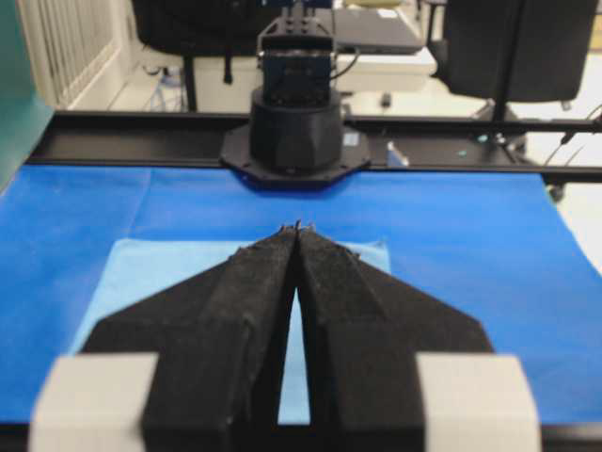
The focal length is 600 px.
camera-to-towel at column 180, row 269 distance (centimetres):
63.5
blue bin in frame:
No
